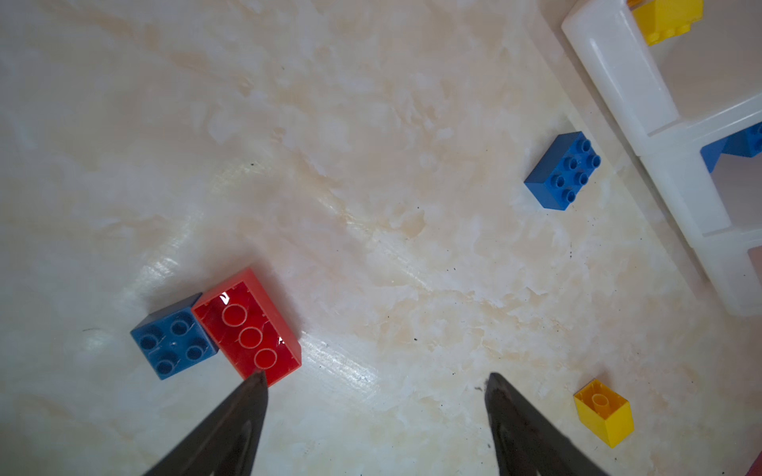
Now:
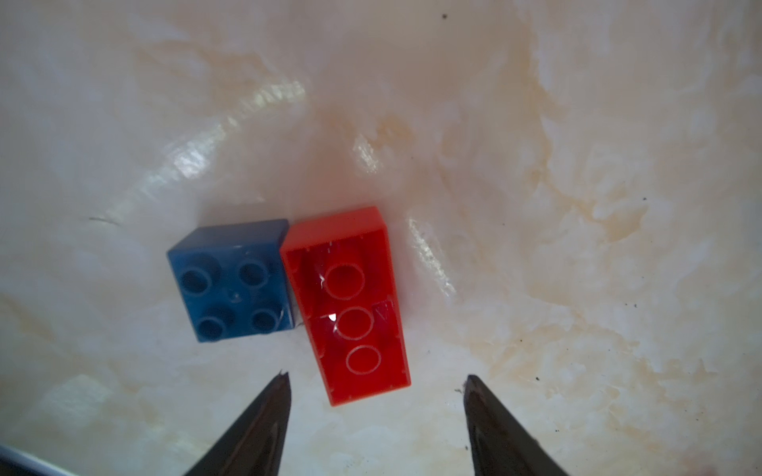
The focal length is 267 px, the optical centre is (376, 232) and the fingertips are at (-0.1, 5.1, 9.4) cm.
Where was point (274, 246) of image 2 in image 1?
[189, 309]
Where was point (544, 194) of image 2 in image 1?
[353, 226]
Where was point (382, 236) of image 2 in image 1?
[246, 284]
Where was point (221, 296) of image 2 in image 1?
[165, 346]
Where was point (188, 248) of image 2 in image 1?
[142, 326]
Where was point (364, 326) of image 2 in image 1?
[258, 338]
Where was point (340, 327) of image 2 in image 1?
[243, 343]
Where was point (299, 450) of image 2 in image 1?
[264, 450]
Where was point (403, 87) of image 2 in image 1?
[244, 203]
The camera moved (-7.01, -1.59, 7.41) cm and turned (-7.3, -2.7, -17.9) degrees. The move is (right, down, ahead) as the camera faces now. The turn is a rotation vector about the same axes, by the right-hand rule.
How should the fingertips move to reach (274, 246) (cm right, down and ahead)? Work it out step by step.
Same point in image 1: (189, 309)
Lens distortion: small
Without the rotation = (189, 309) rotated by (7.3, 2.7, 17.9) degrees = (201, 216)
Parallax in x = 201 − 274 = -73 px
Pixels from centre = 201 − 376 = -175 px
Depth = (focal length × move right − pixels from centre × move ahead) ÷ parallax = (267 × (-7.01) − (-175) × 7.41) ÷ (-73) = (-1871.67 − (-1296.75)) ÷ (-73) = -574.92 ÷ (-73) = 7.9 cm
Right of the camera = (x − centre x) × depth ÷ focal length = (274 − 376) × 7.9 ÷ 267 = -3.0 cm
Down from the camera = (y − centre y) × depth ÷ focal length = (246 − 232) × 7.9 ÷ 267 = 0.4 cm
From the fingertips = (right, down, depth) − fingertips = (-3.0, 0.4, 7.9) − (-0.1, 5.1, 9.4) = (-2.9, -4.7, -1.5) cm
Is that point where the fingertips would close? no
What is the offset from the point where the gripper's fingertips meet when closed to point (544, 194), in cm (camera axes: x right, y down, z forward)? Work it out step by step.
Same point in image 1: (353, 226)
Lens distortion: small
Without the rotation = (353, 226) rotated by (7.3, 2.7, 17.9) degrees = (374, 187)
Parallax in x = 374 − 544 = -170 px
Pixels from centre = 374 − 376 = -2 px
Depth = (focal length × move right − pixels from centre × move ahead) ÷ parallax = (267 × (-7.01) − (-2) × 7.41) ÷ (-170) = (-1871.67 − (-14.82)) ÷ (-170) = -1856.85 ÷ (-170) = 10.9 cm
Right of the camera = (x − centre x) × depth ÷ focal length = (544 − 376) × 10.9 ÷ 267 = 6.9 cm
Down from the camera = (y − centre y) × depth ÷ focal length = (194 − 232) × 10.9 ÷ 267 = -1.6 cm
From the fingertips = (right, down, depth) − fingertips = (6.9, -1.6, 10.9) − (-0.1, 5.1, 9.4) = (7.0, -6.7, 1.5) cm
Is that point where the fingertips would close? no
